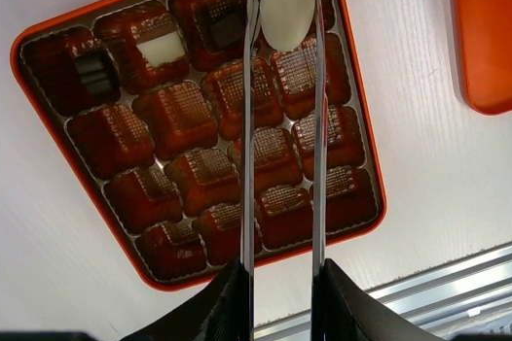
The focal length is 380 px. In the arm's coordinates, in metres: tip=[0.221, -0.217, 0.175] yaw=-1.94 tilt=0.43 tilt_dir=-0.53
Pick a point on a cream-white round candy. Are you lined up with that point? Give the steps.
Cream-white round candy: at (287, 6)
Spot straight below the gripper: (268, 168)
Error right in the picture: about 0.009 m
Error up in the picture: about 0.096 m
Picture right, in the arm's axes = (cos(yaw), sin(yaw)) = (cos(-1.94), sin(-1.94)) = (-0.361, -0.933)
Picture up, in the arm's axes = (-sin(yaw), cos(yaw)) = (0.933, -0.361)
Move = error right * picture right + error up * picture up = 0.009 * (-0.361, -0.933) + 0.096 * (0.933, -0.361) = (0.086, -0.043) m
New position = tip + move = (0.221, -0.217) + (0.086, -0.043) = (0.307, -0.260) m
Distance to move = sqrt(0.086^2 + (-0.043)^2) = 0.096 m
Lined up (within 0.02 m)? 0.096 >= 0.02, so no
